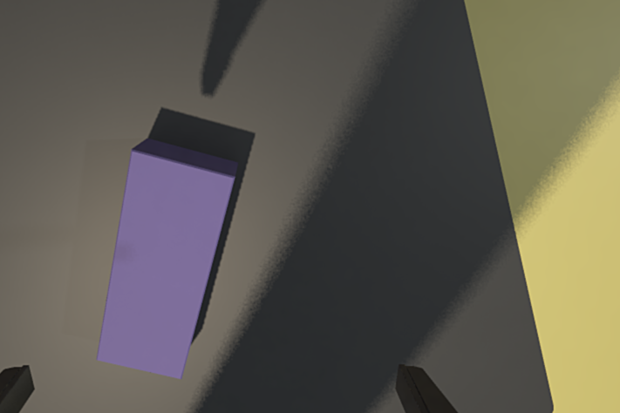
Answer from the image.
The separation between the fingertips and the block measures 8.4 centimeters.
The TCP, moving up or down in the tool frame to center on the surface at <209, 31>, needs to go 8.0 centimeters up.
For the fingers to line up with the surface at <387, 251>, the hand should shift 7.3 centimeters right.
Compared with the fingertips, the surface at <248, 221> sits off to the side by 0.6 centimeters right.
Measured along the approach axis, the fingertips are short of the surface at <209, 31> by 10.2 centimeters.
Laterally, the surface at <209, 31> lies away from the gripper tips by 0.9 centimeters left.
